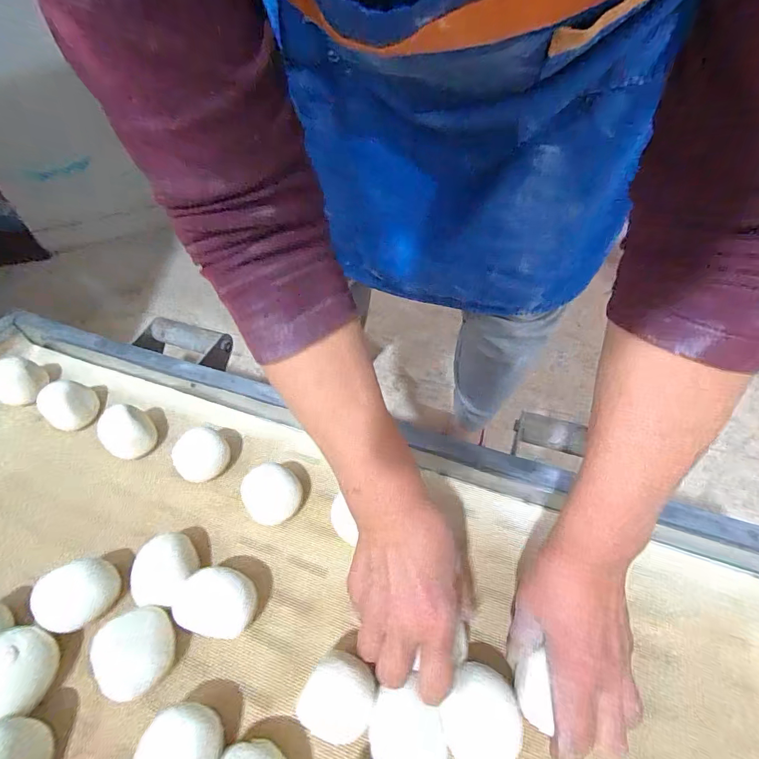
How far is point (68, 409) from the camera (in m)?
0.429
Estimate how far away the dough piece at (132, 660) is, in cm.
30.2
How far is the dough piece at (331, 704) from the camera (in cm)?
28.6
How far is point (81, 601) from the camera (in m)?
0.309
